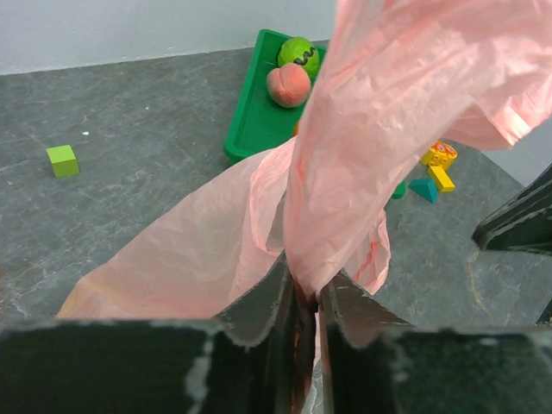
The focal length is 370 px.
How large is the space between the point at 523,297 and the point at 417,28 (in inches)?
21.21

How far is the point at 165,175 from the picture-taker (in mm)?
495

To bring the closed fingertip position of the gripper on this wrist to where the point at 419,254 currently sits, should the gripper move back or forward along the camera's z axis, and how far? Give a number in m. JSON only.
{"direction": "forward", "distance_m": 0.355}

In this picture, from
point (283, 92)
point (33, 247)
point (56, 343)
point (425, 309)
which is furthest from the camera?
point (283, 92)

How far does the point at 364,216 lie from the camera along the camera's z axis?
0.10 m

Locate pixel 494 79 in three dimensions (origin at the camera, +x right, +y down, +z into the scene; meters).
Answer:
(0.056, -0.033, 0.091)

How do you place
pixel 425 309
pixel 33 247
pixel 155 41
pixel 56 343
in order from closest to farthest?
pixel 56 343, pixel 33 247, pixel 425 309, pixel 155 41

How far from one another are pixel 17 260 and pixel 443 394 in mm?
443

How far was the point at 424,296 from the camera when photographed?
1.505 ft

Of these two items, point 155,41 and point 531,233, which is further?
point 155,41

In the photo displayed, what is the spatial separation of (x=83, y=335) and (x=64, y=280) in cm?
39.7

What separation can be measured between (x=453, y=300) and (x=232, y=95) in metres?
0.47

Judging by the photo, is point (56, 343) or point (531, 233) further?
point (531, 233)

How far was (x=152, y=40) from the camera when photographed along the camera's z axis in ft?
2.12

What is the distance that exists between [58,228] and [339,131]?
0.40 metres

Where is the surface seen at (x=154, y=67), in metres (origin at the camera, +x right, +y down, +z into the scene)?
(-0.201, -0.234, 0.648)

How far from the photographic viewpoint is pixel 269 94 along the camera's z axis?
630mm

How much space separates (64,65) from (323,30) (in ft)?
1.82

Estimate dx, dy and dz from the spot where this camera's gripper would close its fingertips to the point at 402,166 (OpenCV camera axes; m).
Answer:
(0.020, -0.030, -0.053)

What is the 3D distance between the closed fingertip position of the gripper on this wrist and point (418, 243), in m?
0.42

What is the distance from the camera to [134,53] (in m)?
0.64

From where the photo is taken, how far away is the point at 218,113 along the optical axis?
607 millimetres

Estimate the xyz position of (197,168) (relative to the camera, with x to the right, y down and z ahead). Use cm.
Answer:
(-10.4, -5.2, 51.6)

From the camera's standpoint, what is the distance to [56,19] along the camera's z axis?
544mm

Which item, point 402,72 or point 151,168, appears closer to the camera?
point 402,72

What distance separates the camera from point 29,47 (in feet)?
1.80

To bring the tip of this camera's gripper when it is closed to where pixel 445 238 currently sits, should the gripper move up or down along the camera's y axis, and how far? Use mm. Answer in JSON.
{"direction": "down", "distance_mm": 28}
